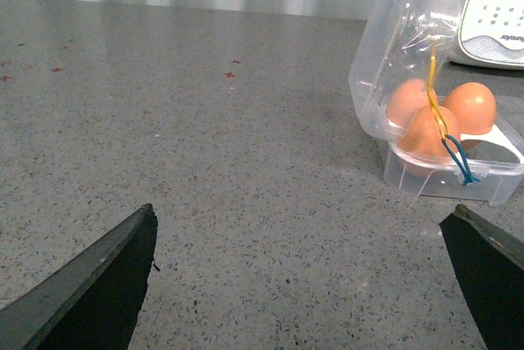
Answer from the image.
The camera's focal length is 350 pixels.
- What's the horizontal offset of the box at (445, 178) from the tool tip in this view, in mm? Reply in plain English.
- To be in line with the box at (445, 178), the fingertips should slide 117 mm right.
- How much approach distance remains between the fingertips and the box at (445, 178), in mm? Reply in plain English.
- To be level with the box at (445, 178), the gripper must still advance 125 mm.
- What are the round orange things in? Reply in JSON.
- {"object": "round orange things", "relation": "in", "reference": "clear plastic container"}
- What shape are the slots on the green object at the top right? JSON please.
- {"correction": "the object at the top right is white, not green", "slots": "narrow and elongated"}
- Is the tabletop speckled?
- Yes, the tabletop is speckled.
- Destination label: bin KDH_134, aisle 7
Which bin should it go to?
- Bin KDH_134
